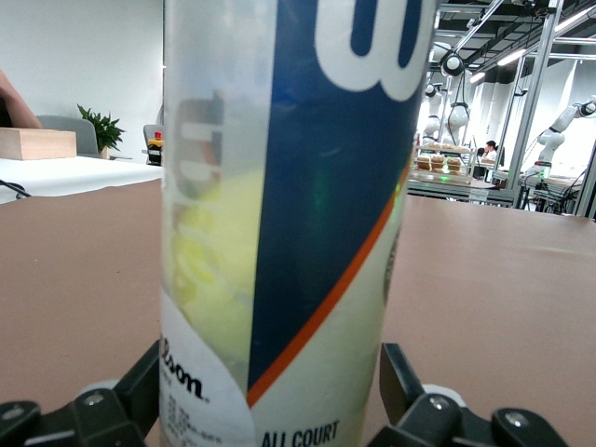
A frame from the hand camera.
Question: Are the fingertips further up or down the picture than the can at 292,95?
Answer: Down.

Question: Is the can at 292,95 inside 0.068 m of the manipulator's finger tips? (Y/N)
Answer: N.

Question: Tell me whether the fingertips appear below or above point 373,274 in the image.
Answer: Below.

